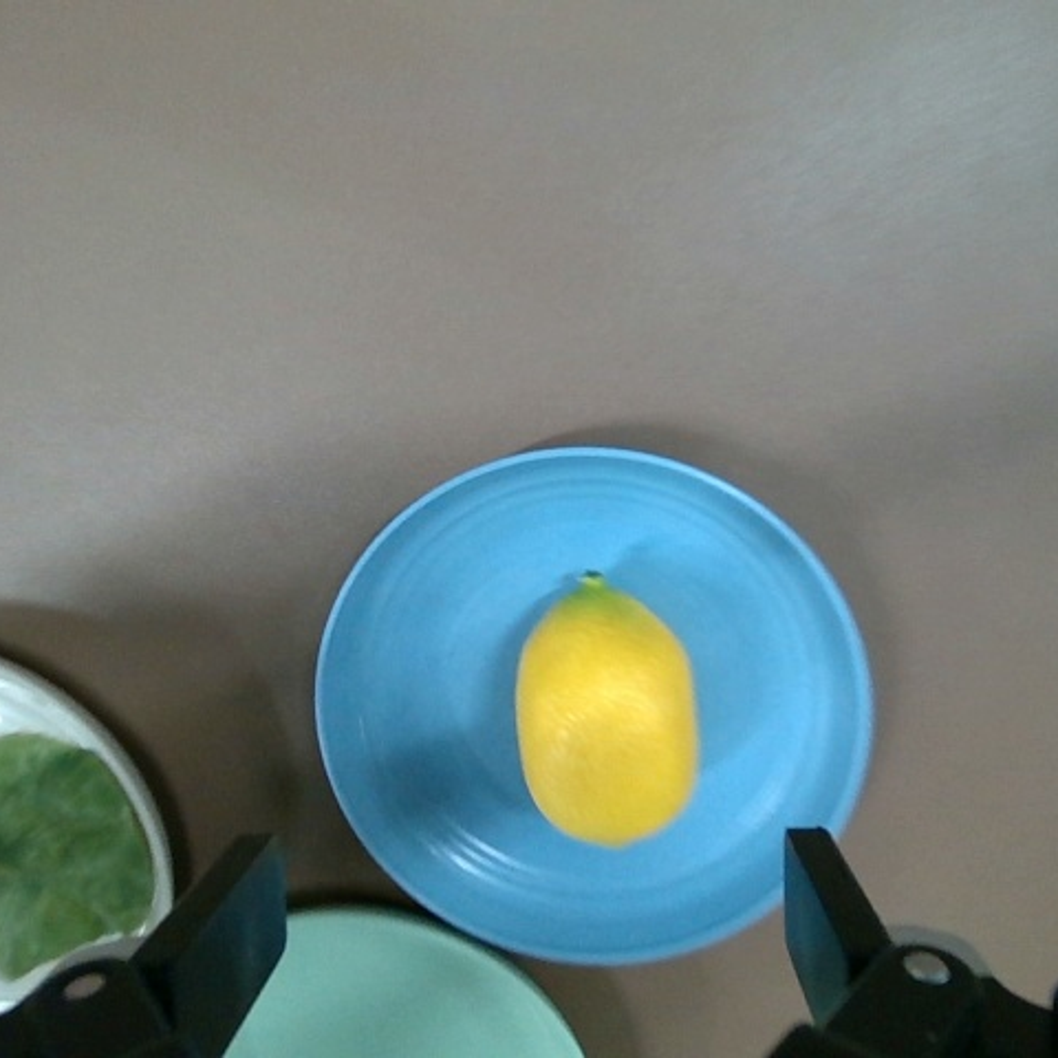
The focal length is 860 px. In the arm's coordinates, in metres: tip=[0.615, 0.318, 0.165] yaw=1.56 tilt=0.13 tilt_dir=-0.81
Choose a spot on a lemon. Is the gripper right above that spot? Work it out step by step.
Lemon: at (609, 728)
Where the gripper would land: (586, 651)
Offset right in the image ≈ 0.008 m
Offset up in the image ≈ -0.021 m
Image right, in the arm's axes = (cos(yaw), sin(yaw)) = (cos(1.56), sin(1.56)) = (0.011, 1.000)
Image up, in the arm's axes = (-sin(yaw), cos(yaw)) = (-1.000, 0.011)
Move = offset right · image right + offset up · image up = 0.008 · (0.011, 1.000) + (-0.021) · (-1.000, 0.011) = (0.021, 0.008) m
Target = tip + move = (0.615, 0.318) + (0.021, 0.008) = (0.636, 0.326) m
Distance to move = √(0.021² + 0.008²) = 0.022 m
Lined up (within 0.02 m)? 0.022 ≥ 0.02, so no
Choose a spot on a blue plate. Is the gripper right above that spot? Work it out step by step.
Blue plate: at (446, 594)
Where the gripper would land: (586, 651)
Offset right in the image ≈ -0.055 m
Offset up in the image ≈ 0.006 m
Image right, in the arm's axes = (cos(yaw), sin(yaw)) = (cos(1.56), sin(1.56)) = (0.011, 1.000)
Image up, in the arm's axes = (-sin(yaw), cos(yaw)) = (-1.000, 0.011)
Move = offset right · image right + offset up · image up = -0.055 · (0.011, 1.000) + 0.006 · (-1.000, 0.011) = (-0.007, -0.055) m
Target = tip + move = (0.615, 0.318) + (-0.007, -0.055) = (0.608, 0.263) m
Distance to move = √((-0.007)² + (-0.055)²) = 0.055 m
Lined up (within 0.02 m)? 0.055 ≥ 0.02, so no
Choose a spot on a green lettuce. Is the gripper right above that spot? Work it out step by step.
Green lettuce: at (16, 849)
Where the gripper would land: (586, 651)
Offset right in the image ≈ -0.223 m
Offset up in the image ≈ -0.091 m
Image right, in the arm's axes = (cos(yaw), sin(yaw)) = (cos(1.56), sin(1.56)) = (0.011, 1.000)
Image up, in the arm's axes = (-sin(yaw), cos(yaw)) = (-1.000, 0.011)
Move = offset right · image right + offset up · image up = -0.223 · (0.011, 1.000) + (-0.091) · (-1.000, 0.011) = (0.089, -0.224) m
Target = tip + move = (0.615, 0.318) + (0.089, -0.224) = (0.704, 0.094) m
Distance to move = √(0.089² + (-0.224)²) = 0.241 m
Lined up (within 0.02 m)? 0.241 ≥ 0.02, so no
